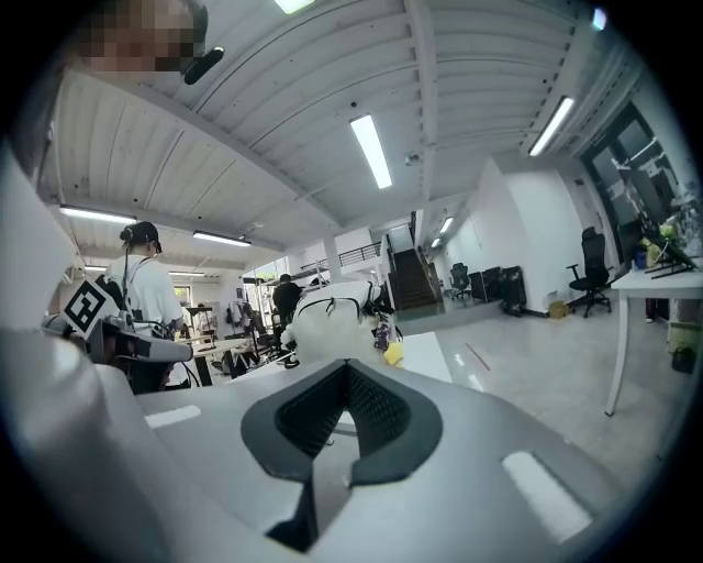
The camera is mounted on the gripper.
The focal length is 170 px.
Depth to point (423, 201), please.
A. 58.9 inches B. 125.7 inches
B. 125.7 inches

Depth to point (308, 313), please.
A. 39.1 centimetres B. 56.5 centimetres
B. 56.5 centimetres

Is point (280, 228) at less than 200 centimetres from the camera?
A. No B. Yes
A. No

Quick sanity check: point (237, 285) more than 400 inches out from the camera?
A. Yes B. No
B. No

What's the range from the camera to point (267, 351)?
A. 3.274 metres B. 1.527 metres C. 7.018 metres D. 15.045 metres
A. 3.274 metres

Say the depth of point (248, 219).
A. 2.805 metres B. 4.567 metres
A. 2.805 metres

